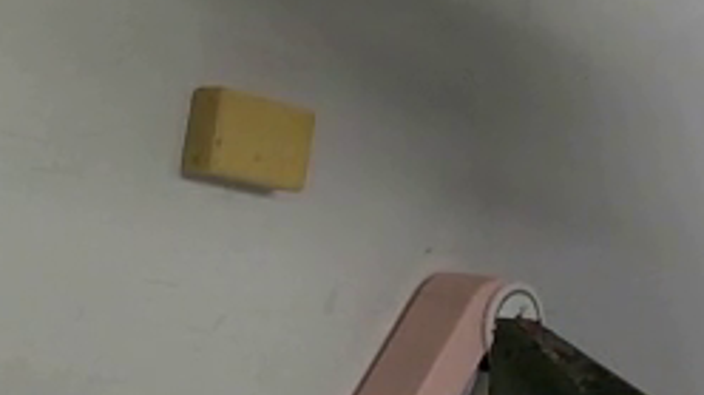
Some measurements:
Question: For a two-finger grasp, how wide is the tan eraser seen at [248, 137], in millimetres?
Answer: 25

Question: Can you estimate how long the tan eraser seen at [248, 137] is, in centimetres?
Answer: 3.5

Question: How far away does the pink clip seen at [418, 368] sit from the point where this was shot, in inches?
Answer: 12.7

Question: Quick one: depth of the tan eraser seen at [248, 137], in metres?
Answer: 0.288

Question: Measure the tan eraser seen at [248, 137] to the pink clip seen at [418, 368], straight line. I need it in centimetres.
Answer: 8.8

